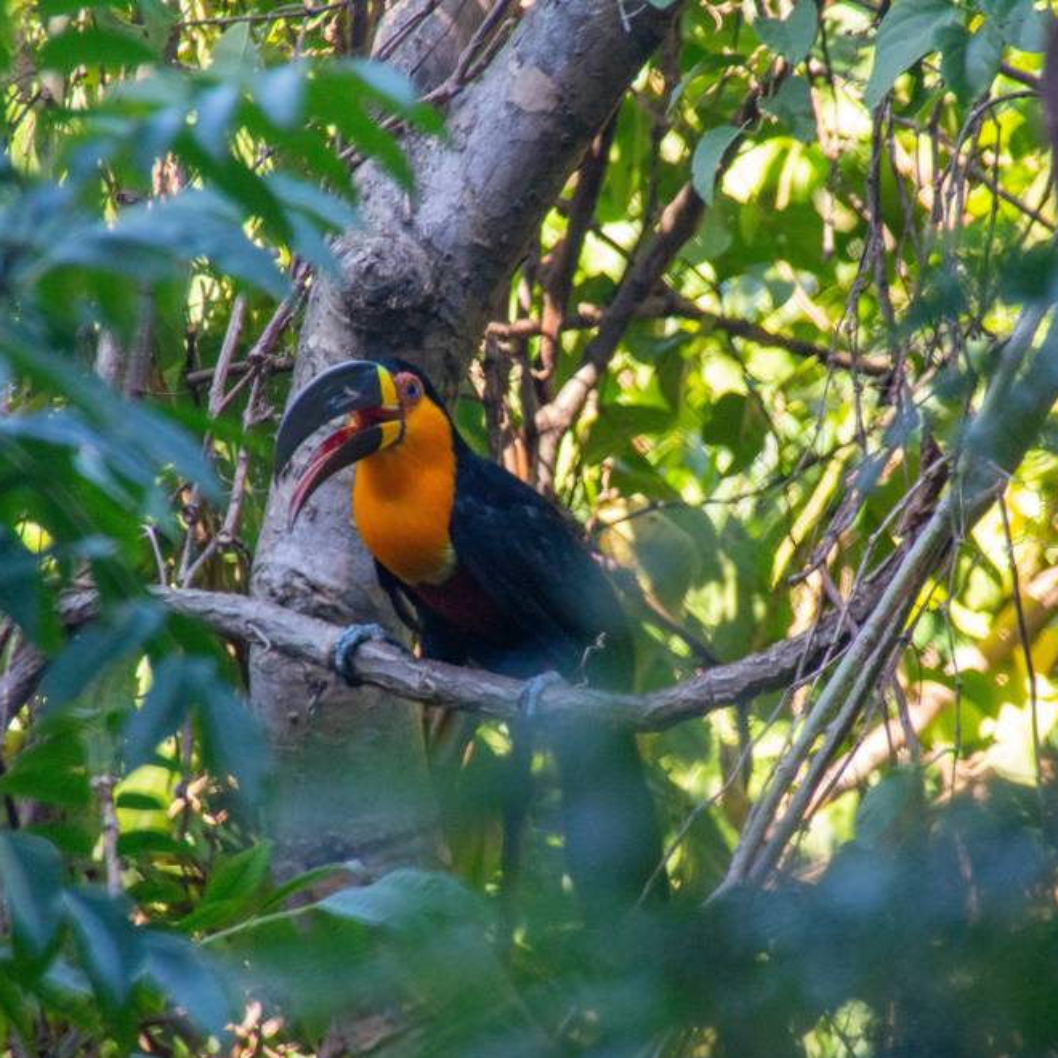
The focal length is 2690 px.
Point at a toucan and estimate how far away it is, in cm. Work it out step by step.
Position in the image: (486, 593)
Edge pixels: (342, 363), (661, 887)
Size in pixels = √((661 - 342)² + (887 - 363)²) = 613 px
Physical size ≈ 43.0 cm
Distance from the camera = focal length · physical size / size in pixels = 2690 · 43.0 / 613 = 188.7 cm
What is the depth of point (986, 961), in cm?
84.4
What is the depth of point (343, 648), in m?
1.620
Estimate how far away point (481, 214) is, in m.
1.664
